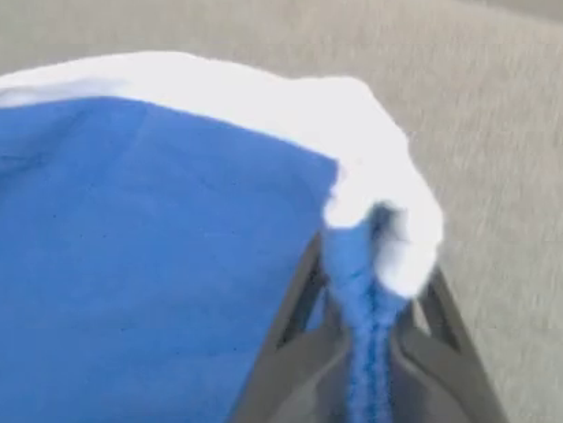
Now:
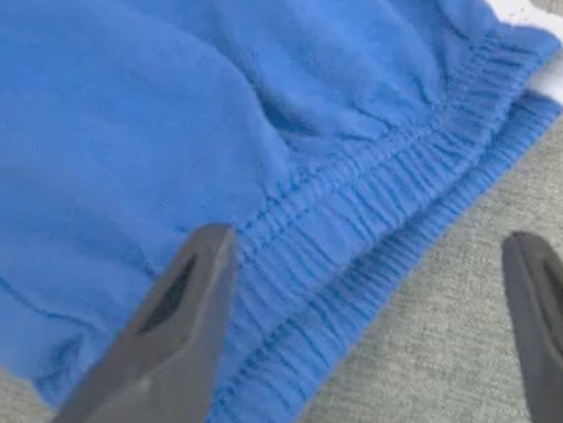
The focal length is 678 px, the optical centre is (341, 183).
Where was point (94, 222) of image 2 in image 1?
out of view
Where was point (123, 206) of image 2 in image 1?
out of view
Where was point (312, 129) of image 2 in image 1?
out of view
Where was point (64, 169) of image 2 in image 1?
out of view
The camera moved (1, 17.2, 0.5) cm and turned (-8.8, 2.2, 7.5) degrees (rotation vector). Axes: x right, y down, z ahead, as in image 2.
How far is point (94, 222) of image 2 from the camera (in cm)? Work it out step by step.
In image 1: out of view, so can't triangulate
Depth ~ 13.8 cm
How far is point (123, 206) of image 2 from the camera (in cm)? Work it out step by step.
In image 1: out of view, so can't triangulate
Depth ~ 13.7 cm
